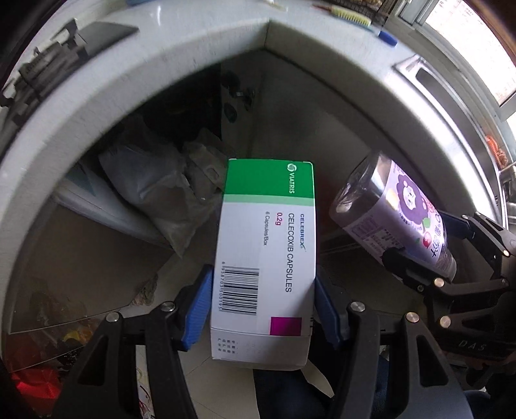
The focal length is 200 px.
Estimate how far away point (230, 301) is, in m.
0.092
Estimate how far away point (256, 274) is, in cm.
9.6
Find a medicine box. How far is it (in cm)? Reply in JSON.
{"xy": [266, 258], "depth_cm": 9.8}
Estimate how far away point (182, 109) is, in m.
0.446
